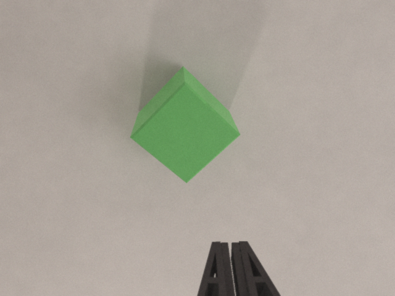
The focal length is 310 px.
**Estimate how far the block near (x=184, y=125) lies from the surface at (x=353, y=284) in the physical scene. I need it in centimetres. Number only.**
26.9

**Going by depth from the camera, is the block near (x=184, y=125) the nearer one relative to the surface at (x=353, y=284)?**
yes

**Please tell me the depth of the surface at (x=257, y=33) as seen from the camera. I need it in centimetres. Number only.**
21.5

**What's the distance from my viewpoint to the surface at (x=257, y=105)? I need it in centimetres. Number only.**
23.8

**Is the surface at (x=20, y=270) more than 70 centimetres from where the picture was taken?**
no

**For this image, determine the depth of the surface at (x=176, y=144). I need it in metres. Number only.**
0.194

